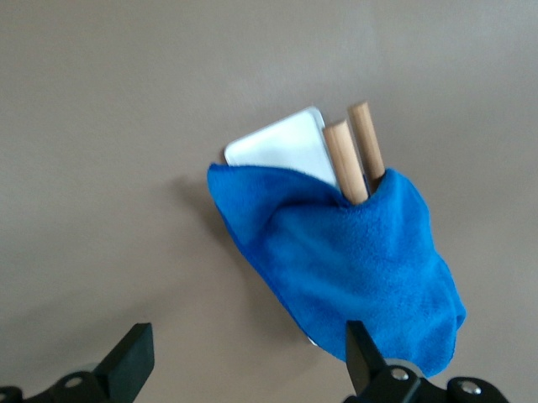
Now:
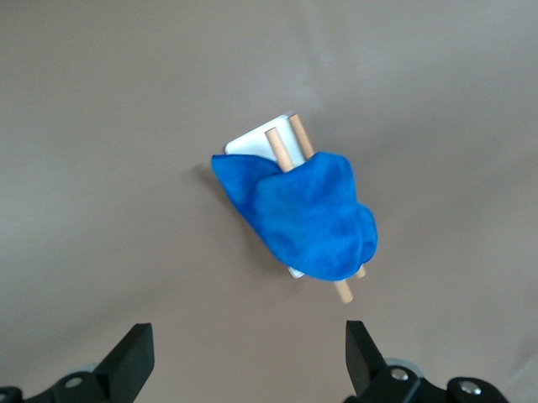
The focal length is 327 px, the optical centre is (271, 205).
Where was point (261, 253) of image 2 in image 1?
[267, 313]
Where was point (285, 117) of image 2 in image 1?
[316, 109]
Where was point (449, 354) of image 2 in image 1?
out of view
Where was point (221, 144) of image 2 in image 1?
[218, 146]
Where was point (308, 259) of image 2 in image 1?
hidden
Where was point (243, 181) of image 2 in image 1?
[257, 209]
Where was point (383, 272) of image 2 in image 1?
hidden
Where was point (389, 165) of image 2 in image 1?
[437, 188]
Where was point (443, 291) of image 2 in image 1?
[481, 347]
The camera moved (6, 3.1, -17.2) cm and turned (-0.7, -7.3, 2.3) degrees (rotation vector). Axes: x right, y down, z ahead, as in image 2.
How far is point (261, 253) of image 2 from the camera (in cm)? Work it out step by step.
In image 1: (267, 313)
Lens distortion: small
Without the rotation = (267, 313) rotated by (0.7, 7.3, -2.3) degrees = (313, 309)
Shift in y = 309 - 253 = 56 px
Pixels from centre = 309 - 205 = 104 px
Depth = (focal length * move down - pixels from centre * move ahead) / shift = (327 * 3.1 - 104 * (-17.2)) / 56 = (1013.7 - (-1788.8)) / 56 = 2802.5 / 56 = 50.0 cm
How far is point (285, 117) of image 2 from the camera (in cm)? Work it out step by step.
In image 1: (316, 109)
Lens distortion: small
Without the rotation = (316, 109) rotated by (0.7, 7.3, -2.3) degrees = (356, 99)
Shift in x = 356 - 285 = 71 px
Pixels from centre = 356 - 271 = 85 px
Depth = (focal length * move right - pixels from centre * move ahead) / shift = (327 * 6 - 85 * (-17.2)) / 71 = (1962 - (-1462)) / 71 = 3424 / 71 = 48.2 cm
